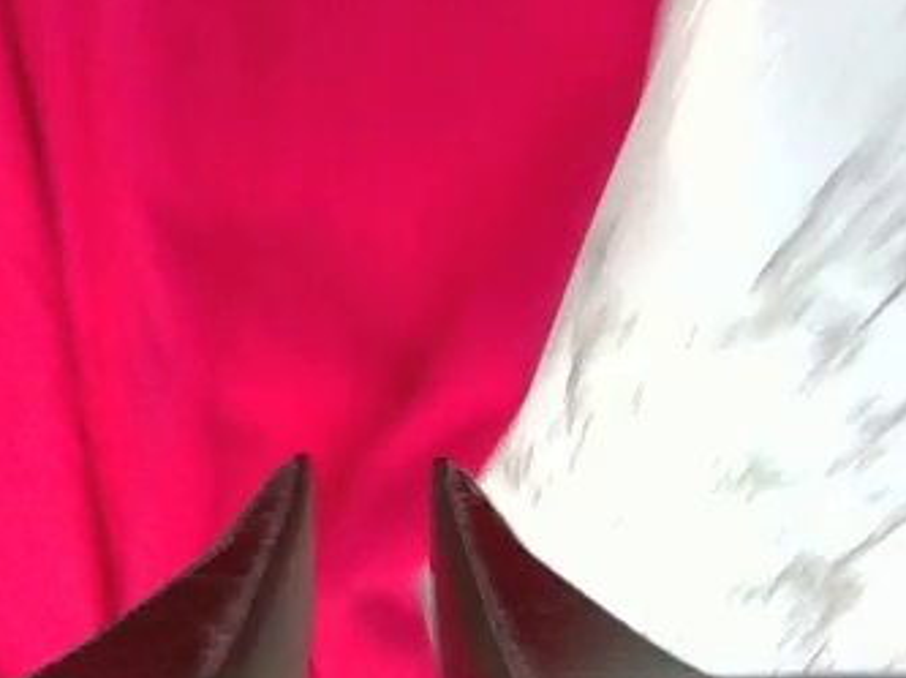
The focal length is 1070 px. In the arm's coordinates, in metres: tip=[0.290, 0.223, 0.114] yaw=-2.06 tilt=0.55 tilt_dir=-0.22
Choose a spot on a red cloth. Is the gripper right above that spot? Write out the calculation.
Red cloth: at (126, 77)
Where the gripper would land: (439, 304)
Error right in the picture ≈ -0.064 m
Error up in the picture ≈ 0.048 m
Picture right, in the arm's axes = (cos(yaw), sin(yaw)) = (cos(-2.06), sin(-2.06)) = (-0.470, -0.883)
Picture up, in the arm's axes = (-sin(yaw), cos(yaw)) = (0.883, -0.470)
Move = error right × picture right + error up × picture up = -0.064 × (-0.470, -0.883) + 0.048 × (0.883, -0.470) = (0.072, 0.034) m
Goal = tip + move = (0.290, 0.223) + (0.072, 0.034) = (0.362, 0.257) m
Distance to move = √(0.072² + 0.034²) = 0.080 m
Lined up (within 0.02 m)? 0.080 ≥ 0.02, so no
